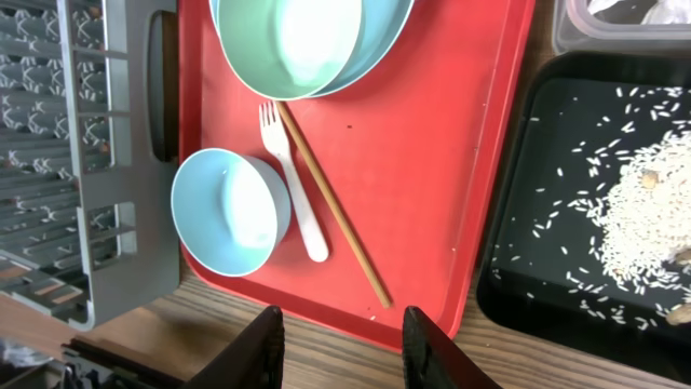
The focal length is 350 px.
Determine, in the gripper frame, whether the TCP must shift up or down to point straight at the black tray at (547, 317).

Down

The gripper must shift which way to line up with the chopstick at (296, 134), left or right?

Left

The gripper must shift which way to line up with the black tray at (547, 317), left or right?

Right

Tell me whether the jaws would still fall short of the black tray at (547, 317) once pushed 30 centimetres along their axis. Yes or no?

No

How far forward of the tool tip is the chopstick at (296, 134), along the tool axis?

About 9.3 inches

